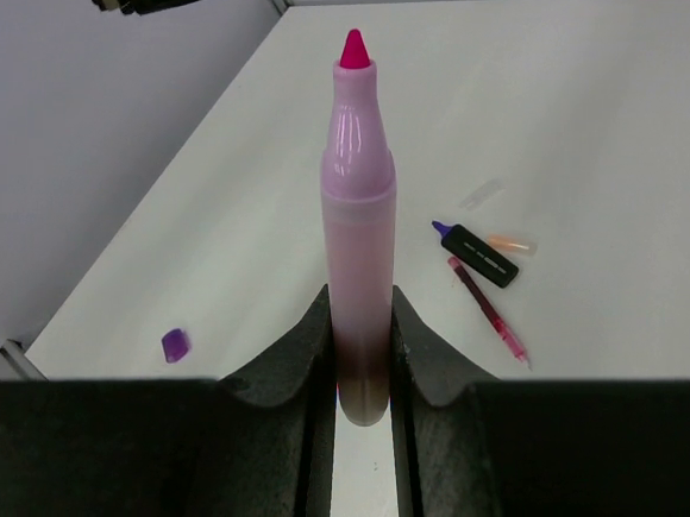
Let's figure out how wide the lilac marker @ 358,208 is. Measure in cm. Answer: I'd put it at 1.4 centimeters.
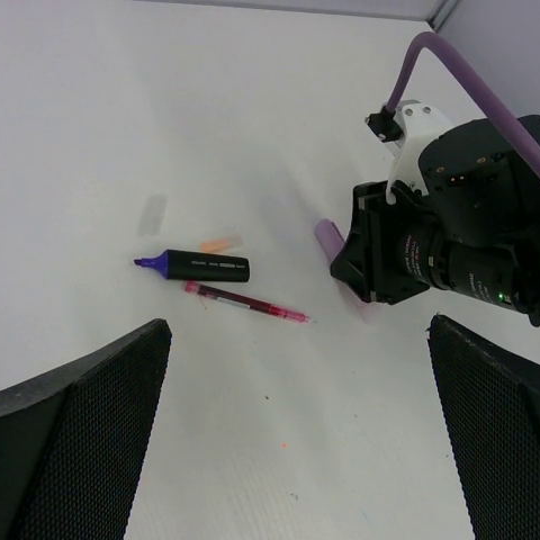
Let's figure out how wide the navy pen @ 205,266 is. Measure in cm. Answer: I'd put it at 2.5 centimeters.
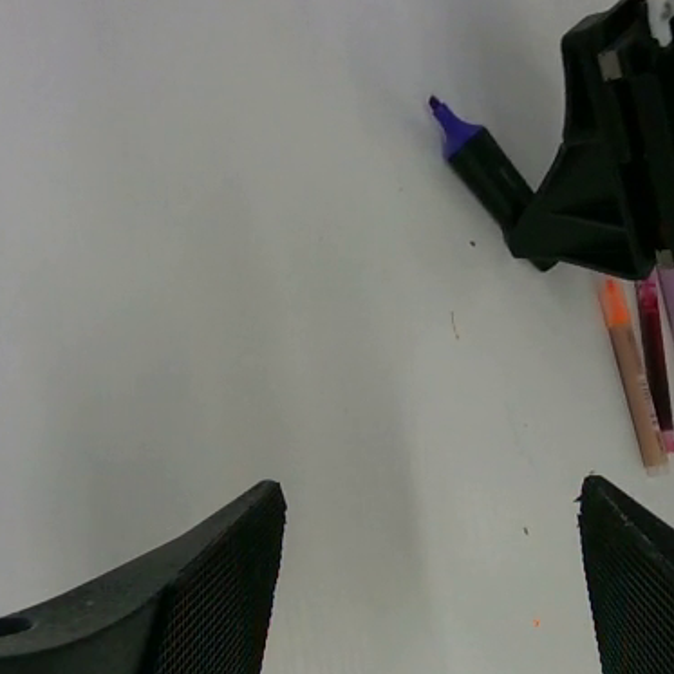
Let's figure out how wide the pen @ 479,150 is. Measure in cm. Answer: I'd put it at 2.4 centimeters.
